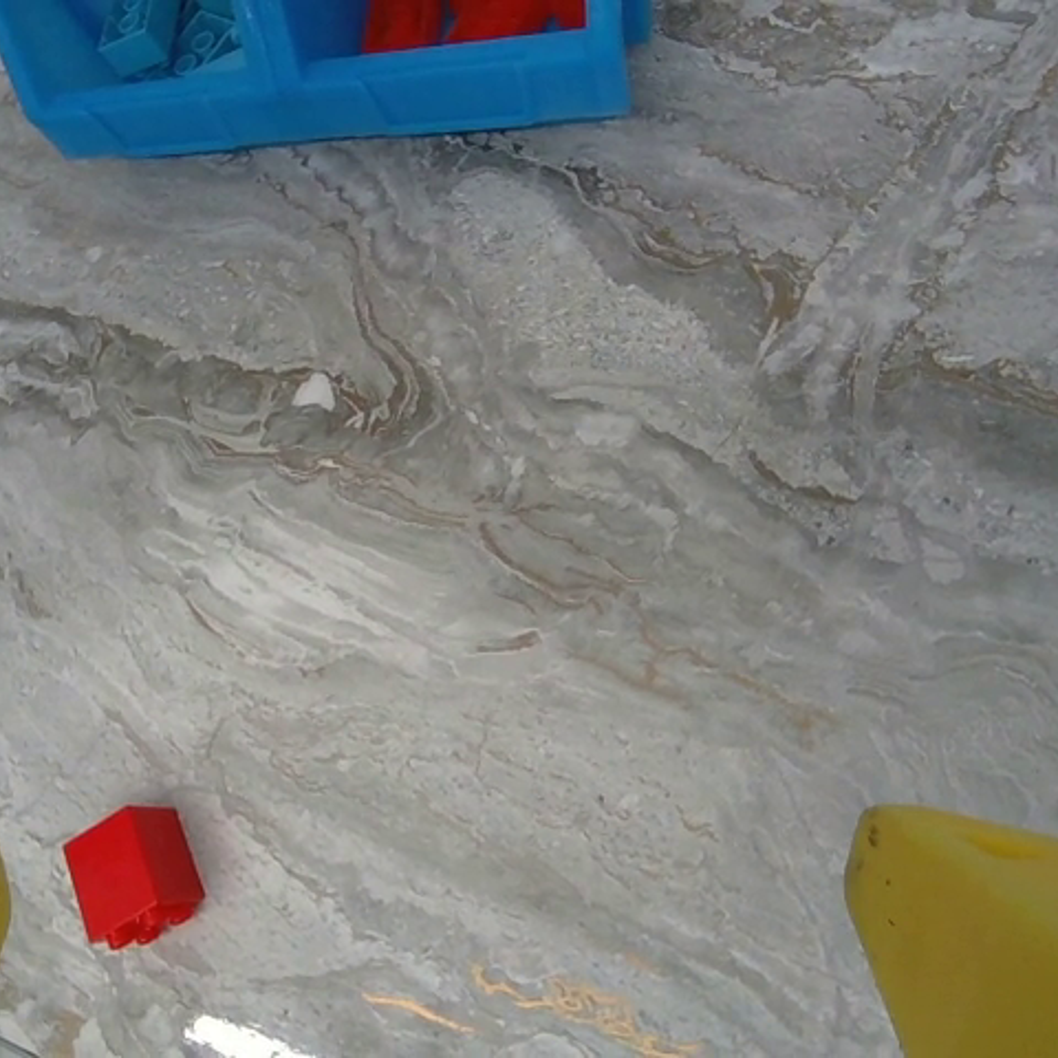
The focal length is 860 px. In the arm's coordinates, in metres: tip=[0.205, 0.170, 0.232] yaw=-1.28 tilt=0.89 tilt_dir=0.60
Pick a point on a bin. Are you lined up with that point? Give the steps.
Bin: at (373, 93)
Where the gripper would land if lowered vertically: (655, 870)
Error right in the image ≈ -0.078 m
Error up in the image ≈ 0.319 m
Image right, in the arm's axes = (cos(yaw), sin(yaw)) = (cos(-1.28), sin(-1.28)) = (0.287, -0.958)
Image up, in the arm's axes = (-sin(yaw), cos(yaw)) = (0.958, 0.287)
Move = error right × image right + error up × image up = -0.078 × (0.287, -0.958) + 0.319 × (0.958, 0.287) = (0.283, 0.166) m
New position = tip + move = (0.205, 0.170) + (0.283, 0.166) = (0.488, 0.336) m
Distance to move = √(0.283² + 0.166²) = 0.328 m
Lined up (within 0.02 m)? 0.328 ≥ 0.02, so no
